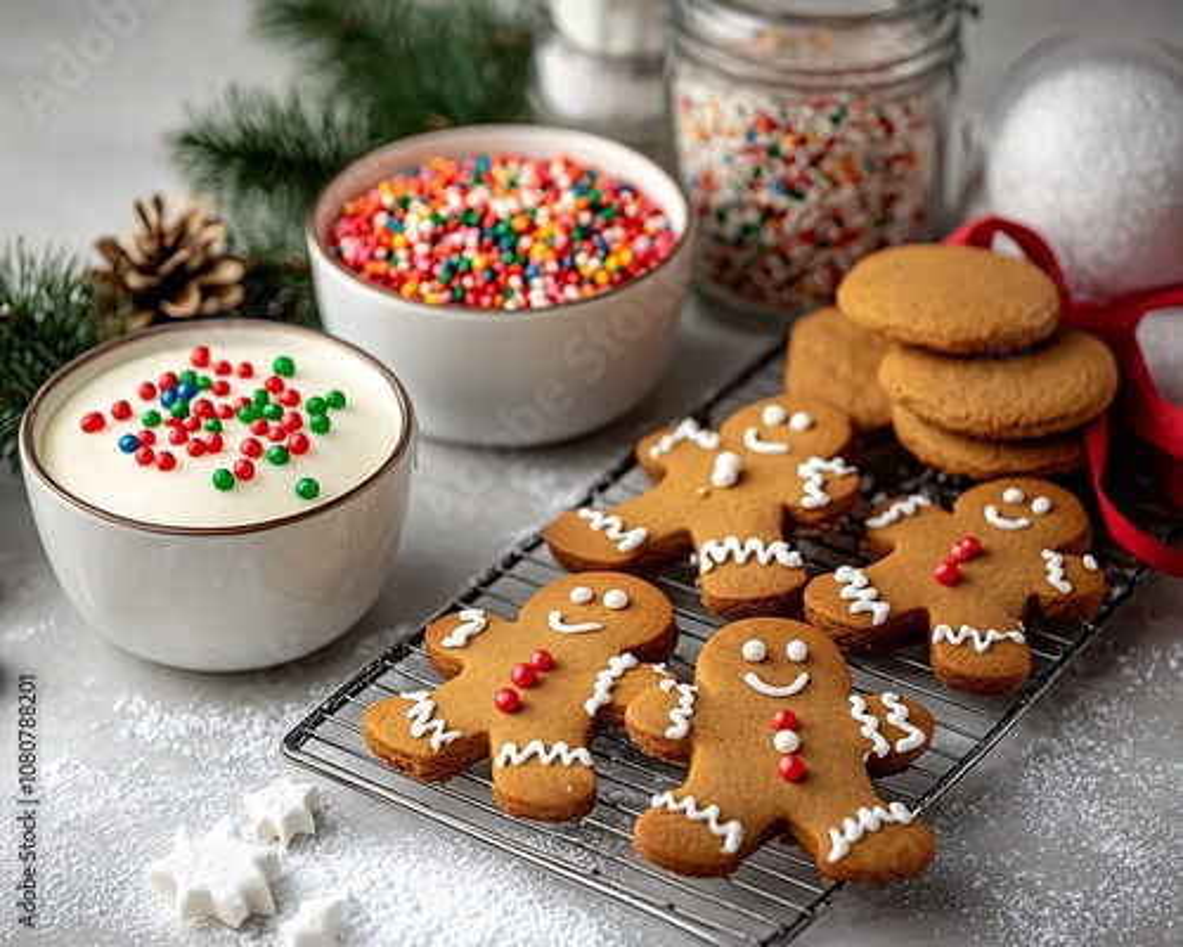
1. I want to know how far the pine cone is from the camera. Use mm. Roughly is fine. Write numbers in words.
Nine hundred two millimetres.
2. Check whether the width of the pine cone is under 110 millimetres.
Yes.
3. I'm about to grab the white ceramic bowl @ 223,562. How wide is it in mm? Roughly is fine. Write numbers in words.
One hundred five millimetres.
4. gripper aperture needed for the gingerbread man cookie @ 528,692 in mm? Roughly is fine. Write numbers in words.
Sixty-three millimetres.
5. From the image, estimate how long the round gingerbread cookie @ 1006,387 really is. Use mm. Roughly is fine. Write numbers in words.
Seventy-one millimetres.
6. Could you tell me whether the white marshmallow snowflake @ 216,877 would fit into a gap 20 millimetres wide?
No.
